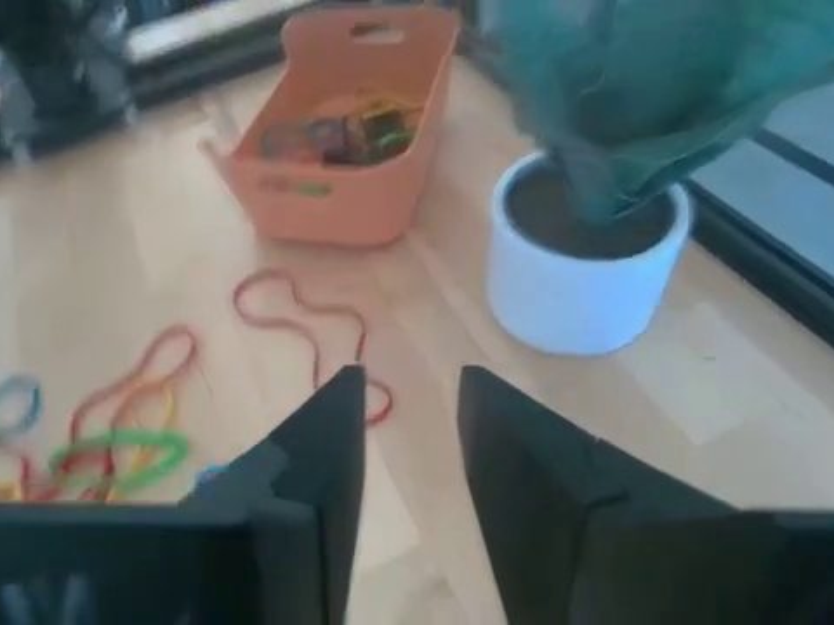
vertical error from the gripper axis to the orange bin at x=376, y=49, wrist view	Up: 9 cm
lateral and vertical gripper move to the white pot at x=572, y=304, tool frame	Right: 10 cm, down: 4 cm
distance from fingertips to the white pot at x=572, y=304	21 cm
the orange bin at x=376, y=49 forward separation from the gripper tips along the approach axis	42 cm
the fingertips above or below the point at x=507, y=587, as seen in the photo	Above
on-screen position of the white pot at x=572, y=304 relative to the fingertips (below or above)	Above
